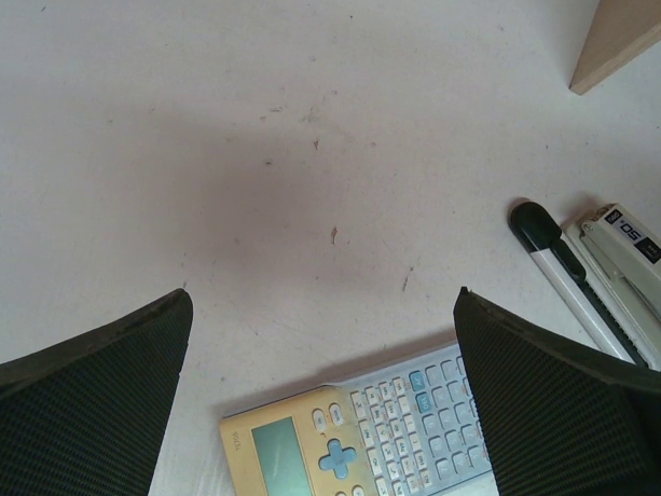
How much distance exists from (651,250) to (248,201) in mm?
259

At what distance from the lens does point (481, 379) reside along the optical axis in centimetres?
12.6

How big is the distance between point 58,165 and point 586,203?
361mm

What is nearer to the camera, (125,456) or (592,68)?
(125,456)

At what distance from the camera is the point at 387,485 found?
0.783 feet

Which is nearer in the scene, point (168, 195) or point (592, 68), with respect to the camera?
point (168, 195)

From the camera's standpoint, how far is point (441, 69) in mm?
315

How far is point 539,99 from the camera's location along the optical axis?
0.33m

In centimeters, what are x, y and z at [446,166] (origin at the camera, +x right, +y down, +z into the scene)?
(8.2, -5.8, 30.0)

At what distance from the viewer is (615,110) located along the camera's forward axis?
1.105ft

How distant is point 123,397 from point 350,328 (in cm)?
17.9

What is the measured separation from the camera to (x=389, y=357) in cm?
26.7

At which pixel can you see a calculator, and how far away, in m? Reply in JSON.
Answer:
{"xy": [359, 443], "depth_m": 0.240}

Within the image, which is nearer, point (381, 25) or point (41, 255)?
point (41, 255)

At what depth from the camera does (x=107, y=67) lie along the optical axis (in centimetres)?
27.0

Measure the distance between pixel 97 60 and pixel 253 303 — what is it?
18.6cm

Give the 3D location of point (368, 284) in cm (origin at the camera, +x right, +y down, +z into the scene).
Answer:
(2.4, 2.3, 27.3)

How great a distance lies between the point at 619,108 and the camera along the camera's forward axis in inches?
13.30
